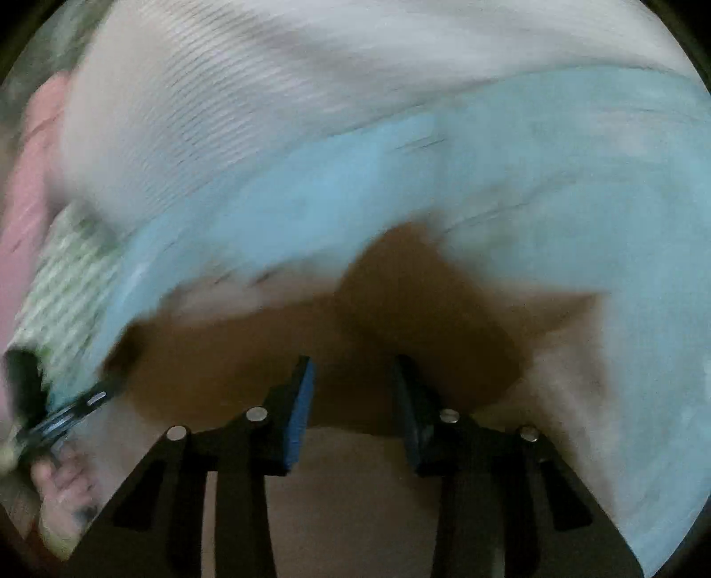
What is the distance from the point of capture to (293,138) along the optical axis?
0.703 feet

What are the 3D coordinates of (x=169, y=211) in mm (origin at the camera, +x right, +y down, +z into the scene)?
(-251, -118, 300)

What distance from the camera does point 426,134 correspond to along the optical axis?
16.6 centimetres

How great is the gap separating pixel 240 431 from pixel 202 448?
0.01 meters

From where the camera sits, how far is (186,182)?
0.856 ft

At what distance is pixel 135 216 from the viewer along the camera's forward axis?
1.016 ft

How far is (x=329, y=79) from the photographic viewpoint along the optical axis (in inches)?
6.78

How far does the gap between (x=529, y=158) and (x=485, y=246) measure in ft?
0.23

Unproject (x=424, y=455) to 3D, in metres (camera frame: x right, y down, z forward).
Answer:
(0.020, 0.044, 0.066)

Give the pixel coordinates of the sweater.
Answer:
[400,311]

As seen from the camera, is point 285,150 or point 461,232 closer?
point 461,232

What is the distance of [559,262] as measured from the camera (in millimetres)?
92

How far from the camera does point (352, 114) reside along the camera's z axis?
195 millimetres

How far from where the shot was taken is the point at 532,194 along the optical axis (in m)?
0.11

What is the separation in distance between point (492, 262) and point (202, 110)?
0.912ft

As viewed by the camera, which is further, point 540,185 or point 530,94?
point 530,94

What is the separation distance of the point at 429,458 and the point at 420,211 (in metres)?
0.12
